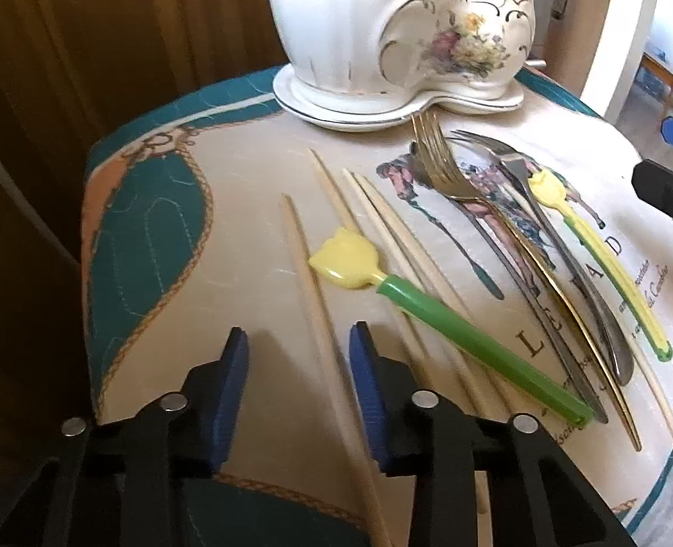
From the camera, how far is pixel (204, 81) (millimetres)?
346 millimetres.
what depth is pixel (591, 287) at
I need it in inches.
6 inches.
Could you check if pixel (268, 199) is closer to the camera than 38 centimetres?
Yes.
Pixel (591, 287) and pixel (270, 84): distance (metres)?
0.25 metres.
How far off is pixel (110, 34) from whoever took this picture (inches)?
9 inches.
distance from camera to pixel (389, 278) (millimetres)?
135 millimetres.
